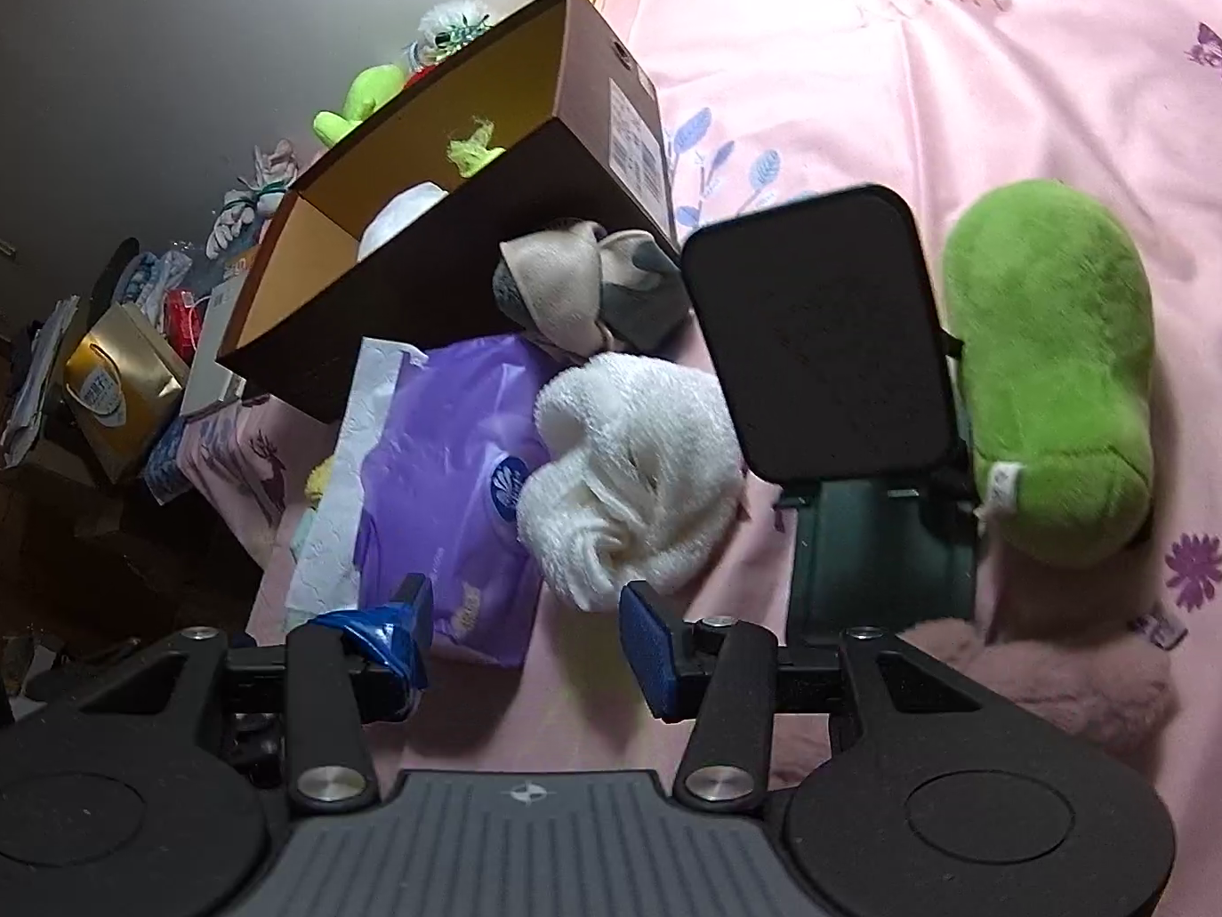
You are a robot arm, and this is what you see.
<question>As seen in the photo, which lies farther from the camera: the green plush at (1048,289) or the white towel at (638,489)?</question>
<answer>white towel</answer>
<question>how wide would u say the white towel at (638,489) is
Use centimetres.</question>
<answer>7.9</answer>
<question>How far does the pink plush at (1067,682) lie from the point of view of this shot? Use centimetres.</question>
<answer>12.8</answer>
